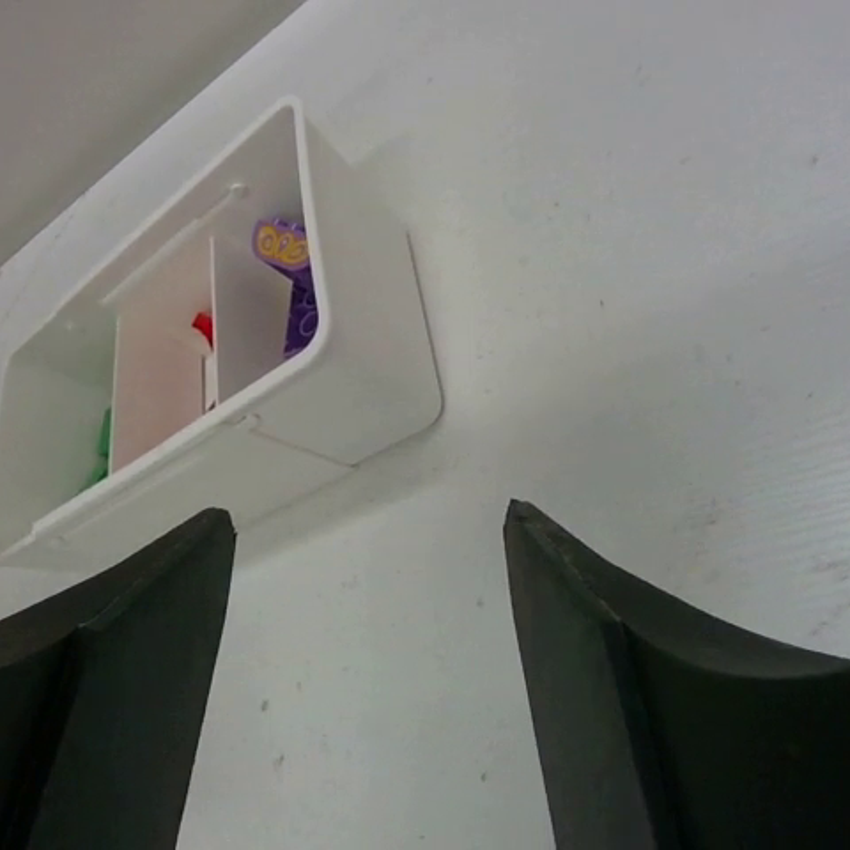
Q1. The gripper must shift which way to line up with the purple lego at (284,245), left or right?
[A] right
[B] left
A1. B

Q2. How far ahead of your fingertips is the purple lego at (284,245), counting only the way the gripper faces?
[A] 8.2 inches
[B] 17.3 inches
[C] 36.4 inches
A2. A

